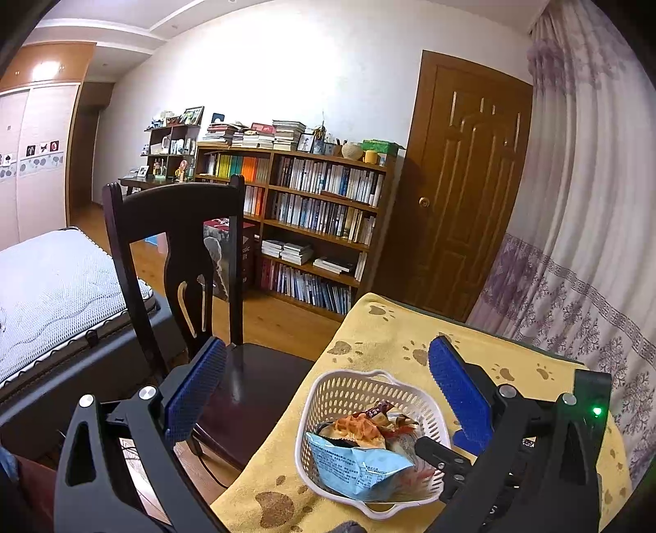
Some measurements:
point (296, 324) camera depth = 170 cm
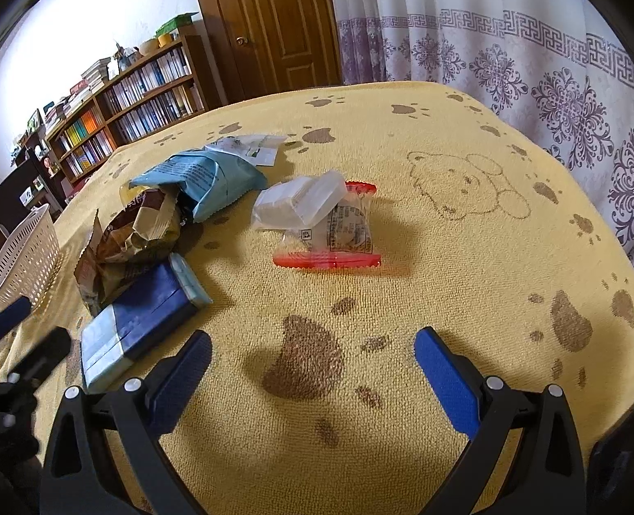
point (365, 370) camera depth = 11 cm
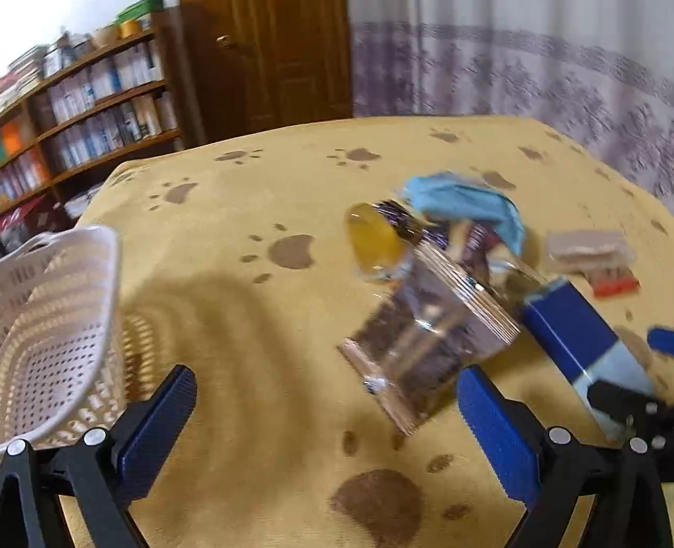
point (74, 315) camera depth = 19 cm
